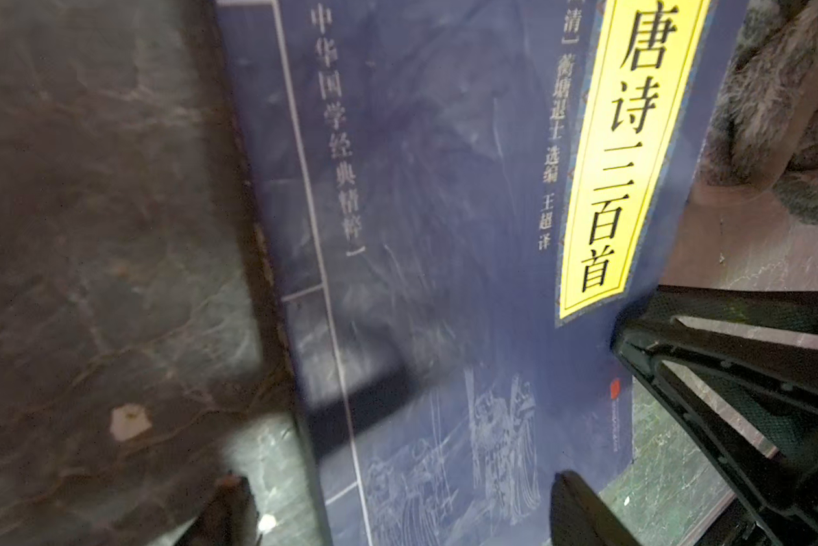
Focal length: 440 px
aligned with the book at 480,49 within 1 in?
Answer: no
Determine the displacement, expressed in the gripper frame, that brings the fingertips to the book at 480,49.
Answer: 0.6 in right, then 3.2 in up, then 1.6 in forward
